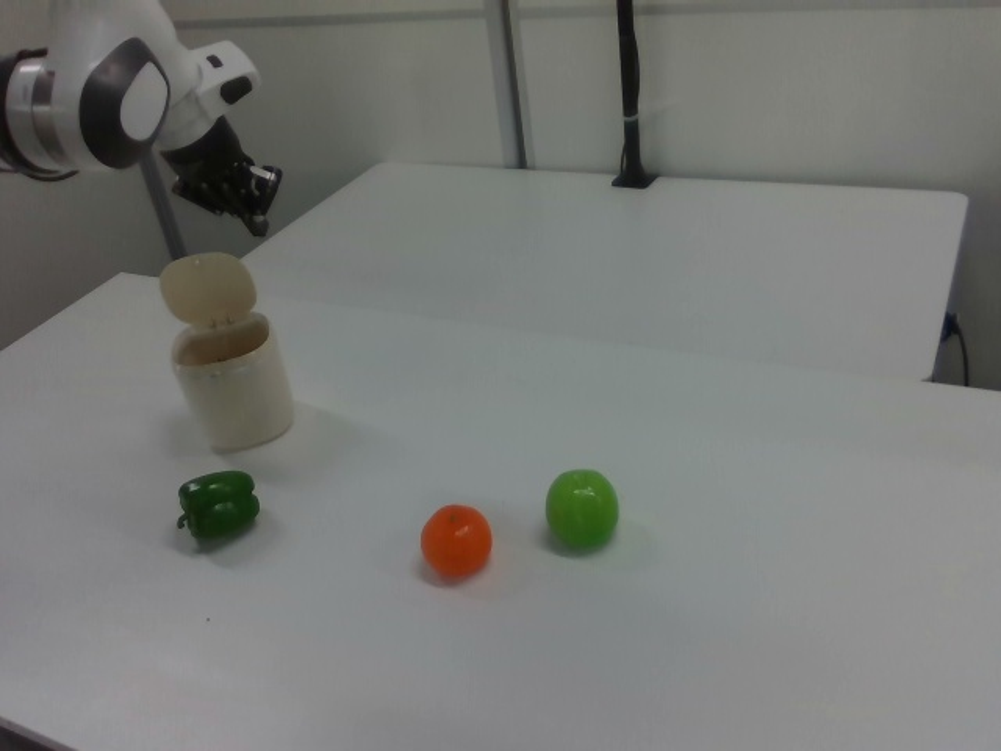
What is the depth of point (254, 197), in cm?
106.1
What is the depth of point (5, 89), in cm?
79.4
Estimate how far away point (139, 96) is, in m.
0.808
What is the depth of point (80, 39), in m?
0.784
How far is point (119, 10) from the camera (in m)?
0.803
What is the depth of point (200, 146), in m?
0.941
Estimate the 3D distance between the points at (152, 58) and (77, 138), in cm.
10.0
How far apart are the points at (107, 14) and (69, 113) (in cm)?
9.2
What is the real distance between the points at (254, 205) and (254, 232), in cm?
4.7
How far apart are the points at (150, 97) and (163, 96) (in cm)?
1.7
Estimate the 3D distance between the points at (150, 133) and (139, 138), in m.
0.013
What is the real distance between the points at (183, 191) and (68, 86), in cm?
26.6
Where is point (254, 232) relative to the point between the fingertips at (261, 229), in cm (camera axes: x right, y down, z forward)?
-0.6, 0.6, -1.3
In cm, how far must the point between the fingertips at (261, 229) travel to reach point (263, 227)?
1.8
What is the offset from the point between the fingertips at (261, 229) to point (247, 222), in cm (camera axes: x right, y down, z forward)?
-0.9, -0.3, -2.7
